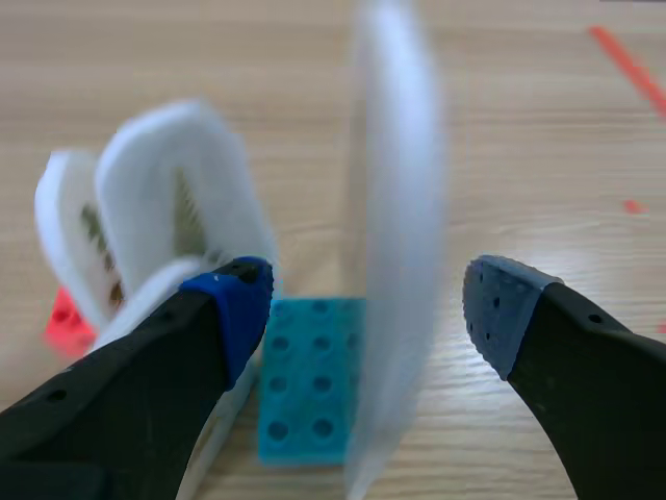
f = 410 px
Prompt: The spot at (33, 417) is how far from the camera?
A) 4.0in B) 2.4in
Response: B

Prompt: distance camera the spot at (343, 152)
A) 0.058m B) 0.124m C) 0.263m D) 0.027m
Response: C

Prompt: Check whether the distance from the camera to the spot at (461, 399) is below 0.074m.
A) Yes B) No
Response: B

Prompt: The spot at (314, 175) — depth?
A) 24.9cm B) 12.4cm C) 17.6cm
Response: A

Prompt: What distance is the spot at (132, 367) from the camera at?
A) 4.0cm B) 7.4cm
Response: B

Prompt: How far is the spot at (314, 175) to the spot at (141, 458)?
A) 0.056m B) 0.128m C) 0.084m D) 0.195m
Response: D

